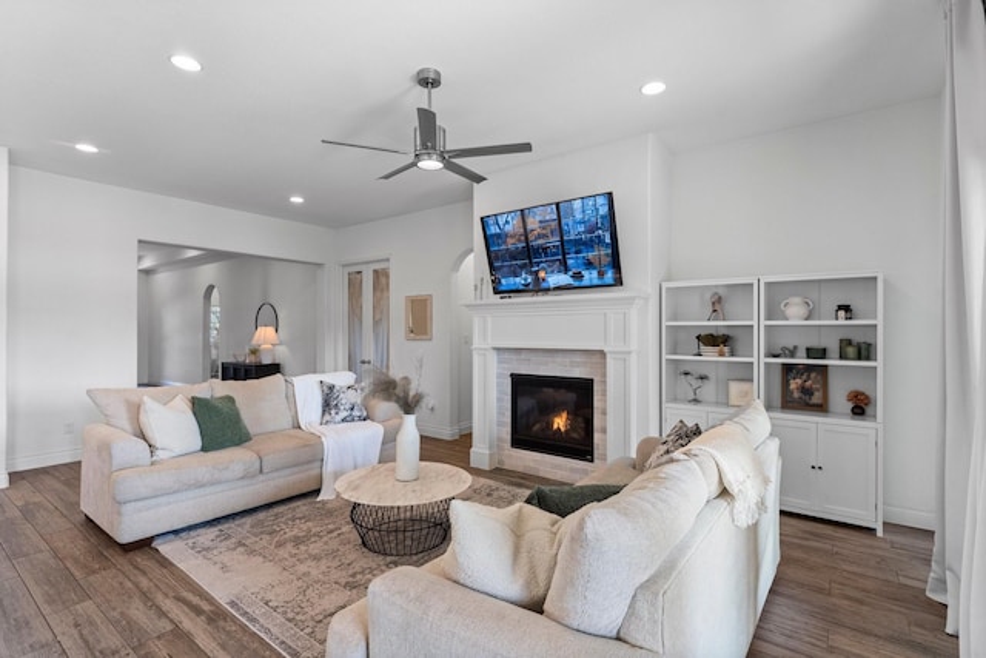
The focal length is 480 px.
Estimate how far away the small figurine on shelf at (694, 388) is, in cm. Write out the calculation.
Edge pixels: (692, 371), (692, 402)
True span ~ 27.0 cm
Span in pixels = 402 - 371 = 31 px
Distance from the camera = focal length * true span / span in pixels = 480 * 27.0 / 31 = 418.1 cm
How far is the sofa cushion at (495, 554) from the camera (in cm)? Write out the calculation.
Edge pixels: (449, 541), (554, 561)
True span ~ 28.8 cm
Span in pixels = sqrt((554 - 449)**2 + (561 - 541)**2) = 107 px
Distance from the camera = focal length * true span / span in pixels = 480 * 28.8 / 107 = 129.2 cm
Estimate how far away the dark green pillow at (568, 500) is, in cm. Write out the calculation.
Edge pixels: (527, 495), (619, 492)
True span ~ 32.6 cm
Span in pixels = sqrt((619 - 527)**2 + (495 - 492)**2) = 92 px
Distance from the camera = focal length * true span / span in pixels = 480 * 32.6 / 92 = 170.1 cm
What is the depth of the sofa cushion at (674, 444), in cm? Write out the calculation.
Edge pixels: (645, 468), (700, 425)
True span ~ 34.6 cm
Span in pixels = sqrt((700 - 645)**2 + (468 - 425)**2) = 70 px
Distance from the camera = focal length * true span / span in pixels = 480 * 34.6 / 70 = 237.3 cm
